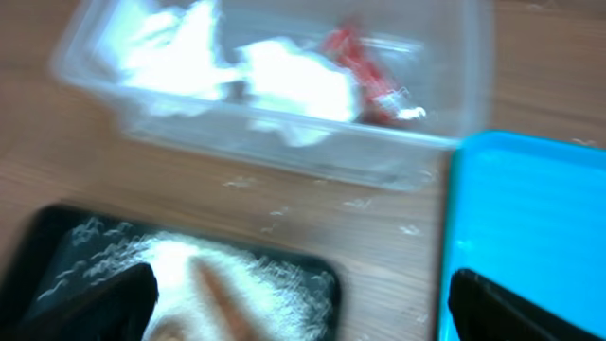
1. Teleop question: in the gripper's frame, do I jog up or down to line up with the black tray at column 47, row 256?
down
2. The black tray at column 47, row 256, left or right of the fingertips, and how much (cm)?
left by 22.6 centimeters
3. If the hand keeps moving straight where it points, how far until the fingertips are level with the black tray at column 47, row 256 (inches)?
about 5.4 inches
